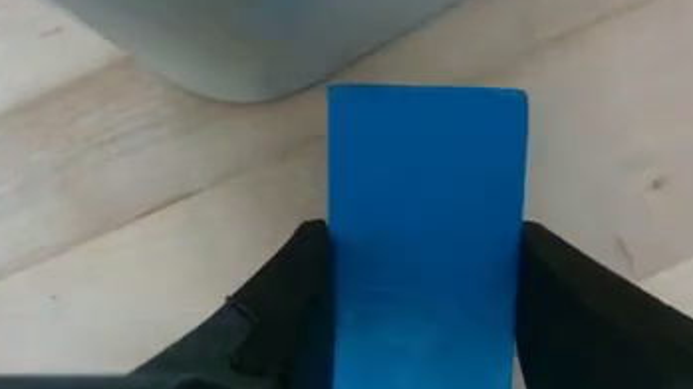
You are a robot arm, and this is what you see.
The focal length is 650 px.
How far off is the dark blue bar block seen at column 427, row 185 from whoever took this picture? ~9.5 centimeters
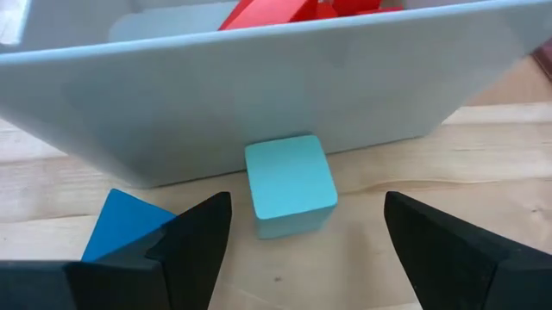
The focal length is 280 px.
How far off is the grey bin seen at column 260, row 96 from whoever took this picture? ~8.7 centimeters
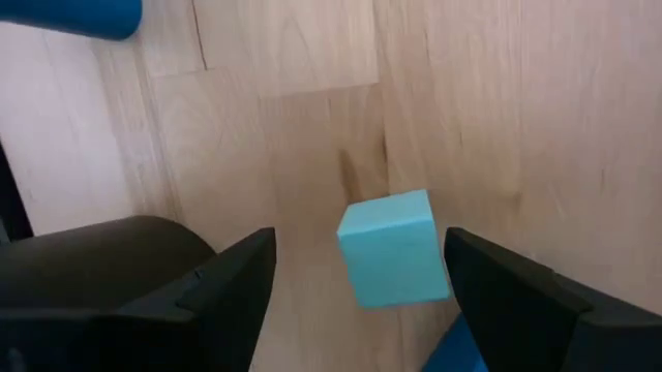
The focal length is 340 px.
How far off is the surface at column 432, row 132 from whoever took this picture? ~12.0 centimeters
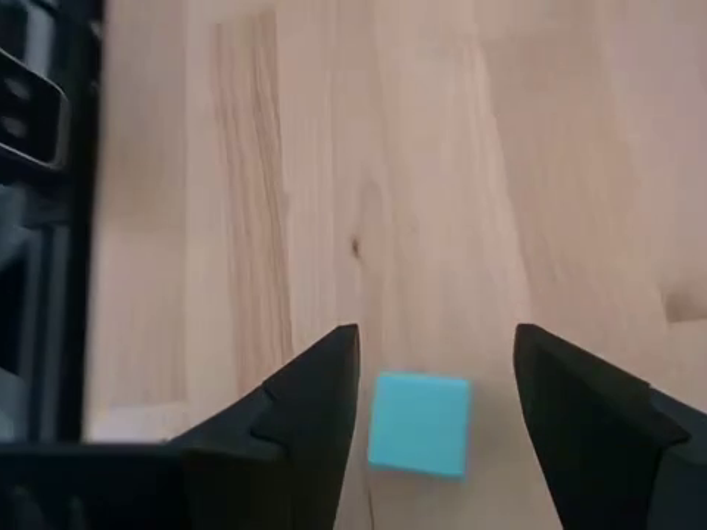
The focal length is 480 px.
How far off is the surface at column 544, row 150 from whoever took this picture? ~18.4 centimeters
